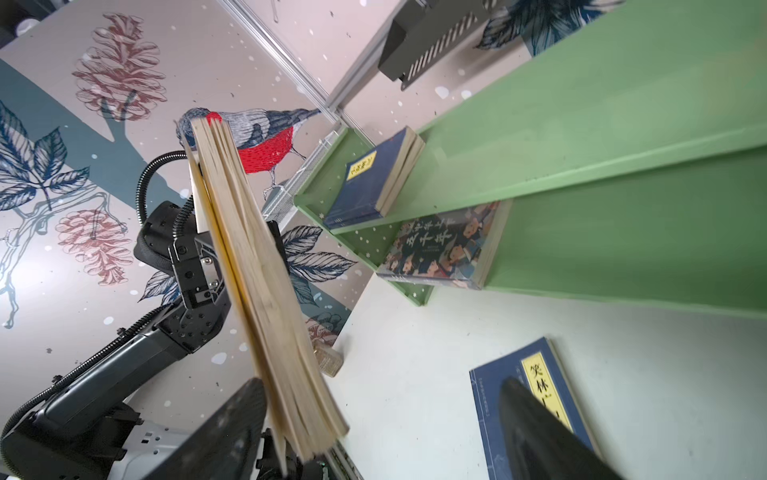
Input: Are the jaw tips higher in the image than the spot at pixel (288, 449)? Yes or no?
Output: Yes
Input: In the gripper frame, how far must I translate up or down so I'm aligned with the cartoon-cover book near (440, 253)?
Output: 5.0 inches down
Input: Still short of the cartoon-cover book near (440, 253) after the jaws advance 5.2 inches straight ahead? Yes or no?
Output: Yes
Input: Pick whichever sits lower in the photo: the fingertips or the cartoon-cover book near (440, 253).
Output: The fingertips
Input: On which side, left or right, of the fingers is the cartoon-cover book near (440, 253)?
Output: right
